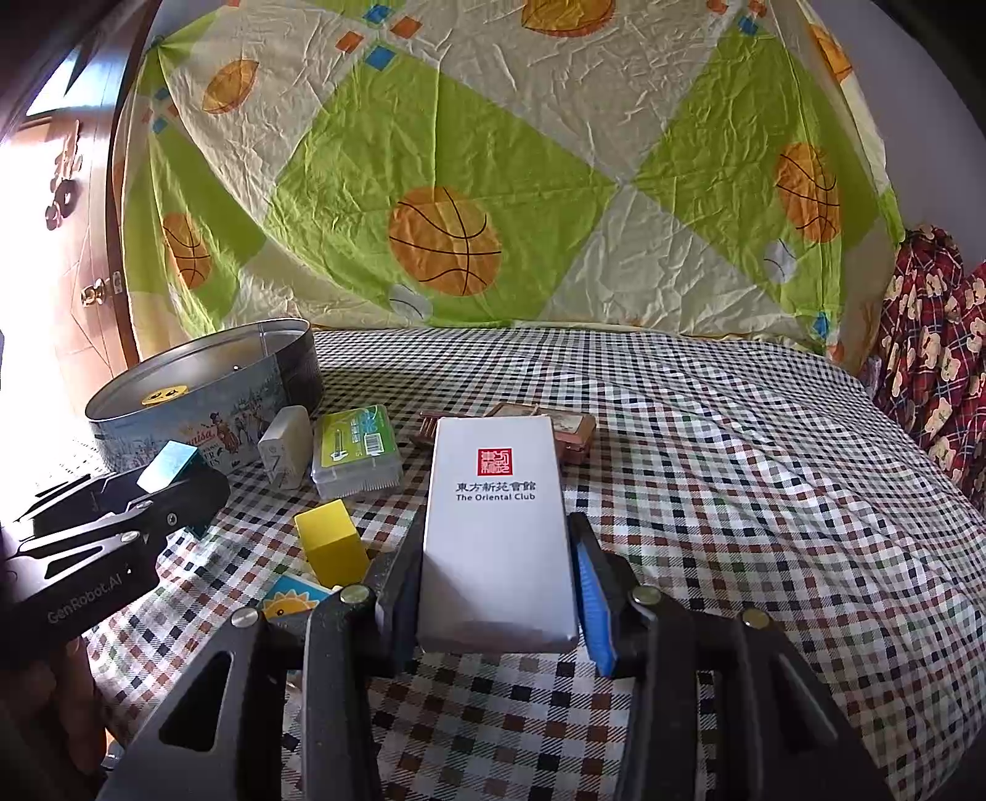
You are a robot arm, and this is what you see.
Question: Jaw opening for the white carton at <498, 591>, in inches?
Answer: around 1.5 in

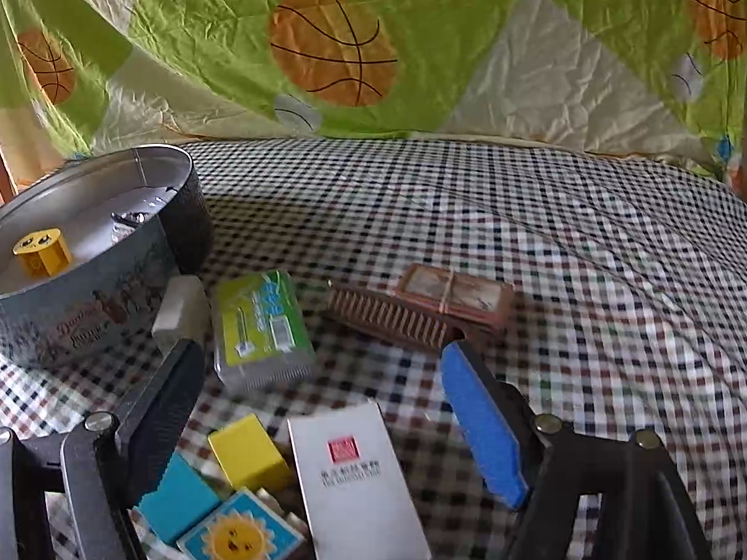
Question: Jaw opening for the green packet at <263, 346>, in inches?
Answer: around 2.0 in

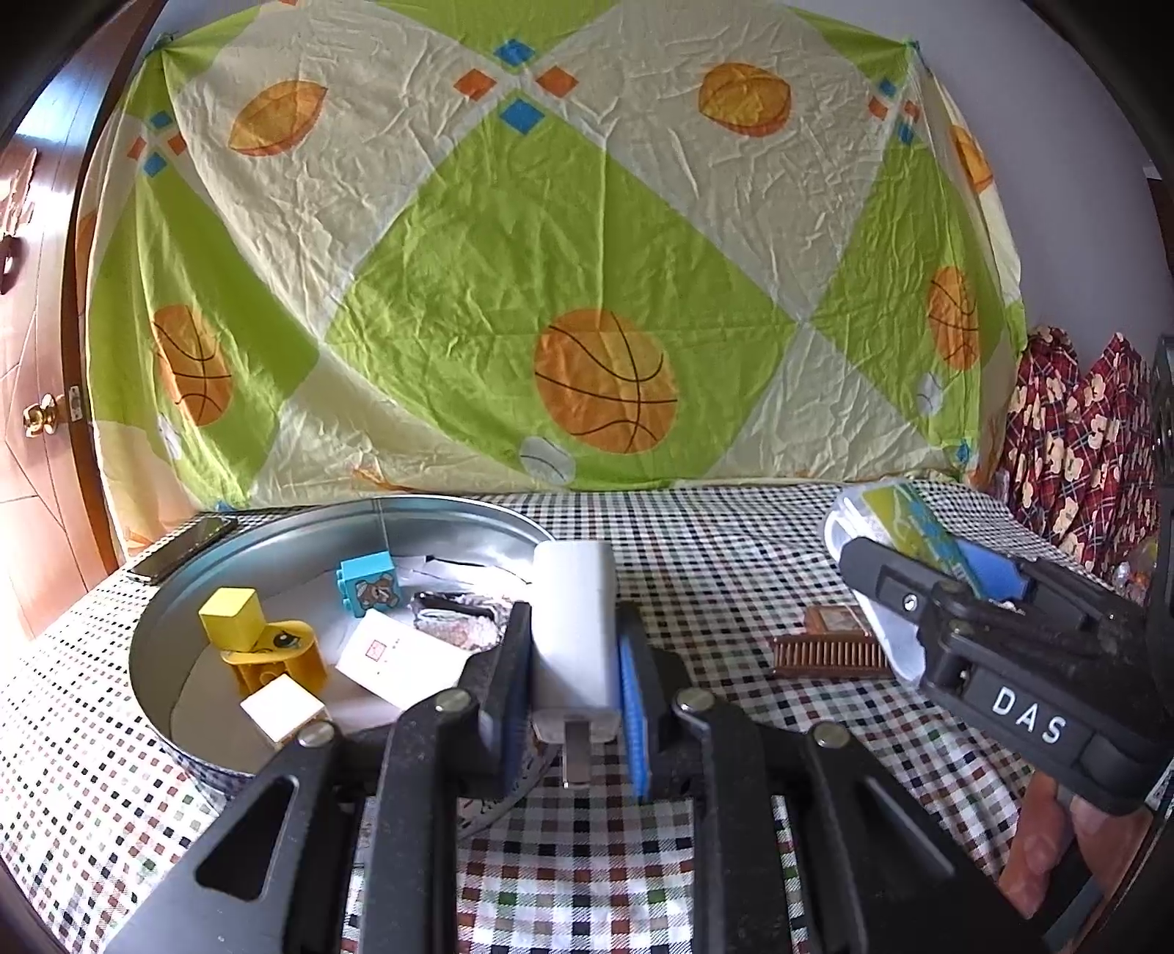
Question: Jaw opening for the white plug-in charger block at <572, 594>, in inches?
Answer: around 0.8 in

